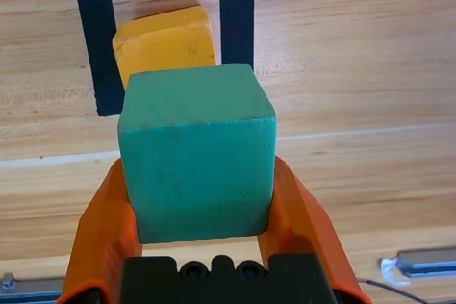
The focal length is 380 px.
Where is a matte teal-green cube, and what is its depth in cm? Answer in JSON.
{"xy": [198, 155], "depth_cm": 10.0}
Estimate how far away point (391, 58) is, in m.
0.23
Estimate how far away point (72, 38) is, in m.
0.23
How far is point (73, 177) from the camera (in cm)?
27.3
